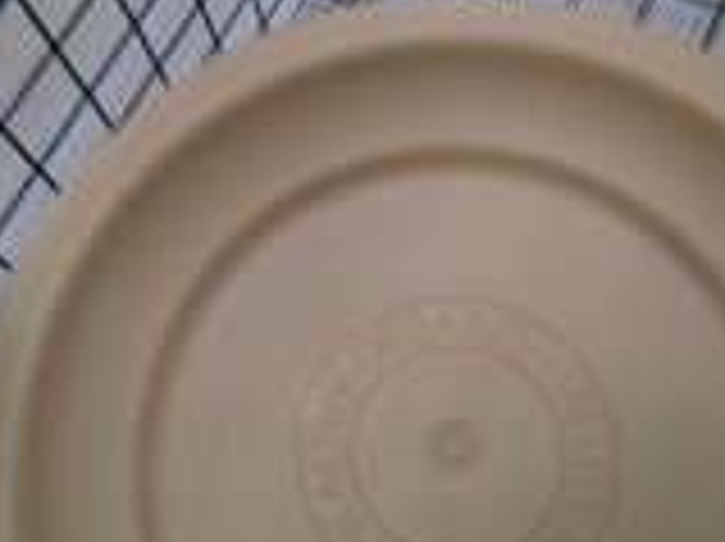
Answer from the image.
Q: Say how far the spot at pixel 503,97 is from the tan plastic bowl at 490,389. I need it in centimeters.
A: 2.5 centimetres.
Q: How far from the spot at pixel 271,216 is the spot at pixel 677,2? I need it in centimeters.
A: 13.0 centimetres.
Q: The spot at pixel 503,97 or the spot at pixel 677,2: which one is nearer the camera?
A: The spot at pixel 503,97.
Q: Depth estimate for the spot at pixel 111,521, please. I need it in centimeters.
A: 8.0 centimetres.
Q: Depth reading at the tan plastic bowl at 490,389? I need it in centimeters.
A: 8.4 centimetres.
